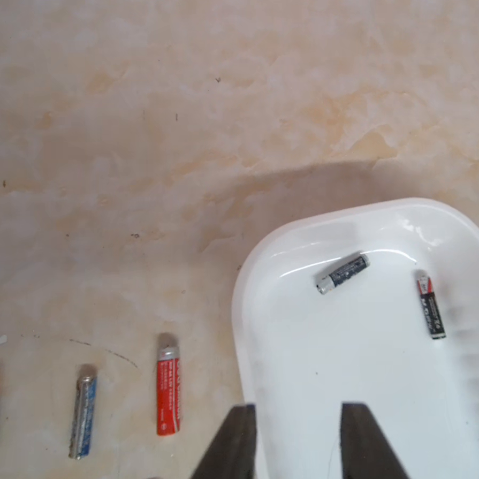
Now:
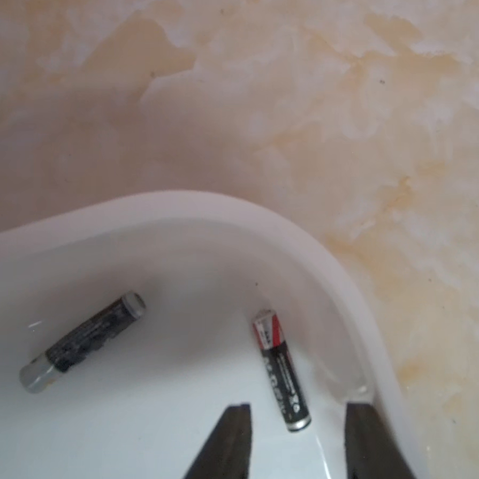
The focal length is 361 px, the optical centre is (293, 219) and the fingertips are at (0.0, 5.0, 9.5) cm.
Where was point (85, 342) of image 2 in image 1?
[347, 273]
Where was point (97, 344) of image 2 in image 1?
[350, 275]
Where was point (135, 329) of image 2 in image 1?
[364, 272]
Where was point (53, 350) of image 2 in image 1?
[333, 274]
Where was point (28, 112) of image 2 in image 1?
[325, 167]
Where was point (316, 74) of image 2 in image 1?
[454, 166]
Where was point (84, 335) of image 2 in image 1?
[346, 269]
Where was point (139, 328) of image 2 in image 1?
[365, 272]
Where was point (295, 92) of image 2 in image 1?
[444, 173]
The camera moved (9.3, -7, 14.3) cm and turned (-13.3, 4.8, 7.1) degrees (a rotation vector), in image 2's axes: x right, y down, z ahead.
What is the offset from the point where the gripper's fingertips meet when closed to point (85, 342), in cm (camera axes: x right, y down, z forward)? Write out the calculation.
Same point in image 1: (347, 273)
Lens distortion: small
Corrected for the turn = (347, 273) rotated by (13.3, -4.8, -7.1) degrees = (317, 184)
Parallax in x = 317 - 85 = 232 px
Pixels from centre = 317 - 293 = 24 px
Depth = (focal length * move right - pixels from centre * move ahead) / parallax = (361 * 9.3 - 24 * 14.3) / 232 = (3357.3 - 343.2) / 232 = 3014.1 / 232 = 13.0 cm
Right of the camera ≈ -7.5 cm
Down from the camera ≈ 4.2 cm
Offset = (right, down, depth) - fingertips = (-7.5, 4.2, 13.0) - (0.0, 5.0, 9.5) = (-7.5, -0.8, 3.5) cm
Is that point where the fingertips would close? no
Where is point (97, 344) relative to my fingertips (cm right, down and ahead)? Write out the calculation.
Same point in image 1: (350, 275)
Lens distortion: small
Corrected for the turn = (350, 275) rotated by (13.3, -4.8, -7.1) degrees = (320, 185)
Parallax in x = 320 - 97 = 223 px
Pixels from centre = 320 - 293 = 27 px
Depth = (focal length * move right - pixels from centre * move ahead) / parallax = (361 * 9.3 - 27 * 14.3) / 223 = (3357.3 - 386.1) / 223 = 2971.2 / 223 = 13.3 cm
Right of the camera ≈ -7.2 cm
Down from the camera ≈ 4.3 cm
Offset = (right, down, depth) - fingertips = (-7.2, 4.3, 13.3) - (0.0, 5.0, 9.5) = (-7.2, -0.7, 3.8) cm
Is that point where the fingertips would close? no
